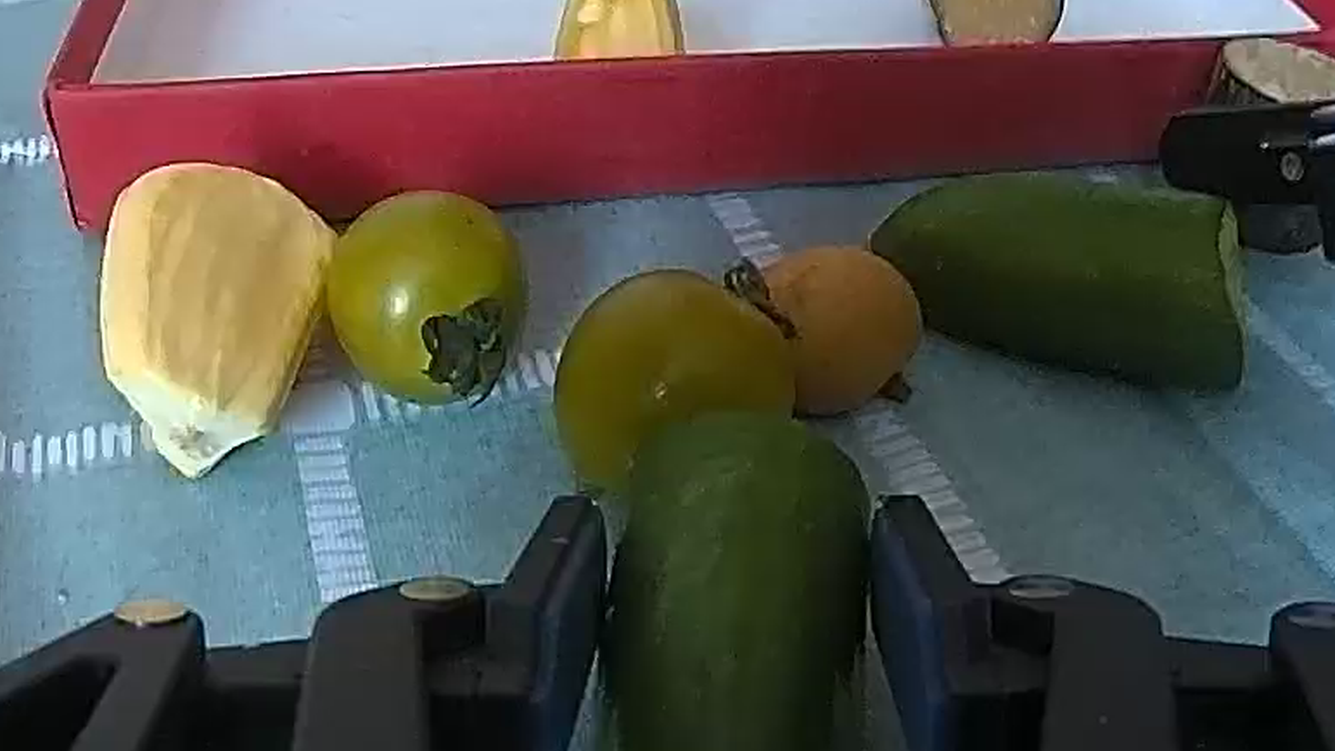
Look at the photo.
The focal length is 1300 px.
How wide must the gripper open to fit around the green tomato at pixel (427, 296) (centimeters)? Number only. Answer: 3
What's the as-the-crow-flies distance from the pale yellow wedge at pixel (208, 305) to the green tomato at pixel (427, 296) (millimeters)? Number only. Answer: 34
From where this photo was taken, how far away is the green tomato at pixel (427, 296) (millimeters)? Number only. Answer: 196
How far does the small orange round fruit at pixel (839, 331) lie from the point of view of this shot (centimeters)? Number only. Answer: 21
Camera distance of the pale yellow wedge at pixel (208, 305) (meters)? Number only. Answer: 0.19
